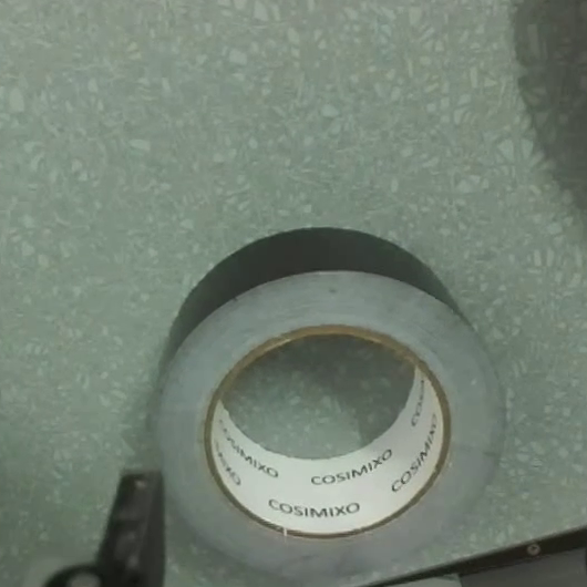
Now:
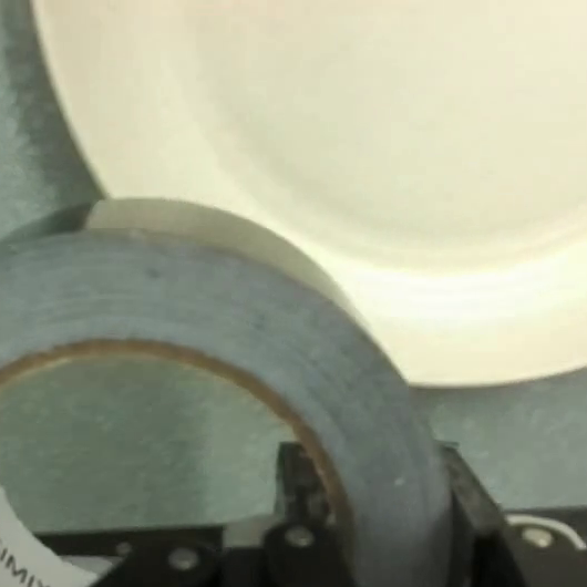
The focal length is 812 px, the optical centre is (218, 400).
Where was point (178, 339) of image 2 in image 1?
moved
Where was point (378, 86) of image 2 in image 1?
out of view
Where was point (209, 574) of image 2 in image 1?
on the gripper
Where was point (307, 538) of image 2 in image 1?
on the gripper
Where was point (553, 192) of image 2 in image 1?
out of view
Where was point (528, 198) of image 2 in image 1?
out of view
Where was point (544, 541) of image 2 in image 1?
on the gripper
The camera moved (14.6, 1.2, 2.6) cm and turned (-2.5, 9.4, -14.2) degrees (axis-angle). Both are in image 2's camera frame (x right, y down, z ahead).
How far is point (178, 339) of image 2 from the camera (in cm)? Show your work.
Same point in image 1: it moved, so can't triangulate
Depth by eye ≈ 13.0 cm
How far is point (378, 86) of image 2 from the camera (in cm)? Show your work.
Same point in image 1: out of view, so can't triangulate
Depth by eye ≈ 25.0 cm
